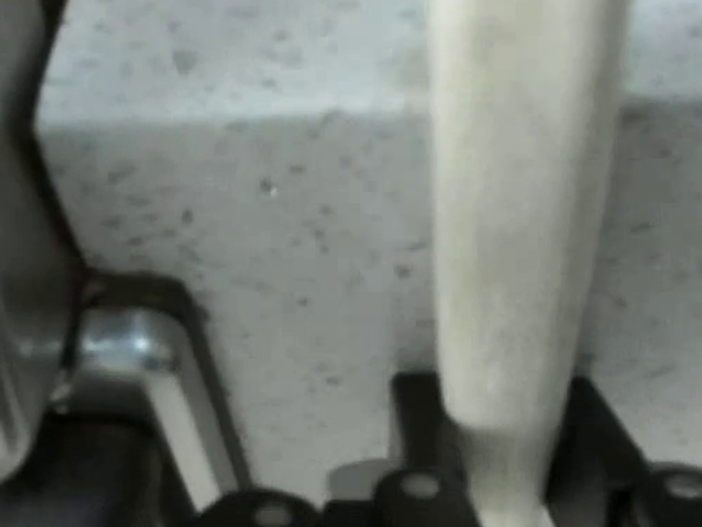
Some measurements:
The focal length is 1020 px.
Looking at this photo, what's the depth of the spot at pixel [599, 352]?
I'd estimate 161 millimetres.
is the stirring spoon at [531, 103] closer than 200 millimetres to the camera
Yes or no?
yes
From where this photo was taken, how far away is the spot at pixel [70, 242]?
About 142 millimetres.
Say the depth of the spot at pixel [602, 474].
That's 136 millimetres.
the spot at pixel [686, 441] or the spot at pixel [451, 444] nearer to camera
I'd say the spot at pixel [451, 444].
